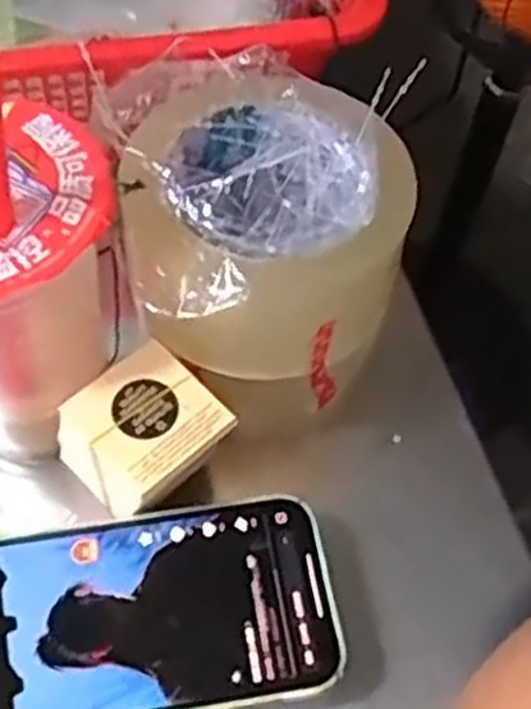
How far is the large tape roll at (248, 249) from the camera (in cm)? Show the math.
Edge pixels: (268, 73), (268, 432)
Actual size ≈ 13.6 cm
Size in the image = 432 - 73 = 359 px
Focal length ≈ 900 px
Depth = focal length × actual size / size in the image = 900 × 13.6 / 359 = 34.1 cm
